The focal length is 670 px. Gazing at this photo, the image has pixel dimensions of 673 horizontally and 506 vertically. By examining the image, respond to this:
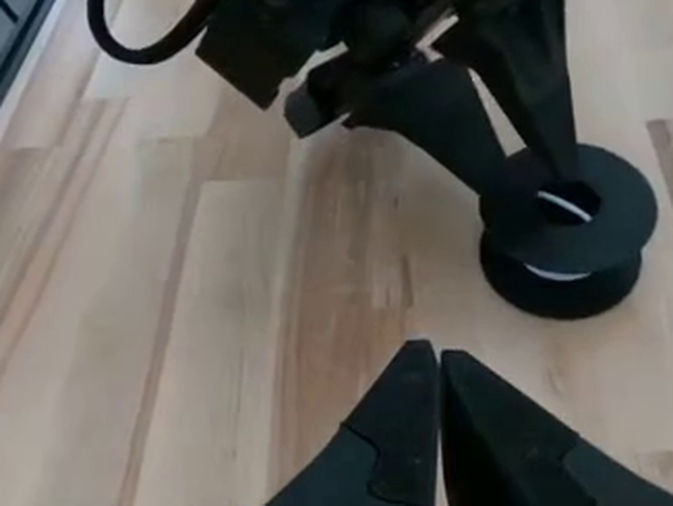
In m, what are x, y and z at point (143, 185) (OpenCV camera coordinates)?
(-0.099, -0.035, 0.353)

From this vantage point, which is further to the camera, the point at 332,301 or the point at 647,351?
the point at 332,301

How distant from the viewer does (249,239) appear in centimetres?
31.9

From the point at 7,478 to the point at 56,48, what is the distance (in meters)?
0.287

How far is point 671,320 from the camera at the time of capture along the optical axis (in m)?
0.257

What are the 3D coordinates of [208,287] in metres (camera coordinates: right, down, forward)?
(-0.057, 0.015, 0.306)

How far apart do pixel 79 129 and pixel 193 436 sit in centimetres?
21.0

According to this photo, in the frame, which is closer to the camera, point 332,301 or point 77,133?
point 332,301

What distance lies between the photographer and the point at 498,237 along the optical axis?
255 millimetres

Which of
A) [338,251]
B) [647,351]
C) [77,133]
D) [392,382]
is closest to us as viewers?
[392,382]

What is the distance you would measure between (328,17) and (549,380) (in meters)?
0.154

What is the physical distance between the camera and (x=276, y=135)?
35.8 cm

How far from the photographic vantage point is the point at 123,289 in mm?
314

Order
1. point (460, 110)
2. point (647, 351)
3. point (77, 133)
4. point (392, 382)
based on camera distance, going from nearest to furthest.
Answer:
point (392, 382) → point (647, 351) → point (460, 110) → point (77, 133)

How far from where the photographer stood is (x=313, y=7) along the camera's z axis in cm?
21.6

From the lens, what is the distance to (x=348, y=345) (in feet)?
0.905

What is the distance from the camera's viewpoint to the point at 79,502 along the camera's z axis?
0.255 metres

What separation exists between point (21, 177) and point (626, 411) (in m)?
0.322

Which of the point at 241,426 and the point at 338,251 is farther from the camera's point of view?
the point at 338,251

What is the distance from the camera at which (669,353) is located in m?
0.249

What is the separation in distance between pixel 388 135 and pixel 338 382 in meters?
0.138

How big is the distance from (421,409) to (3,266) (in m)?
0.309

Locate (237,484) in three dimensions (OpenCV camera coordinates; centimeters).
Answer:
(-3.6, 8.5, 24.9)
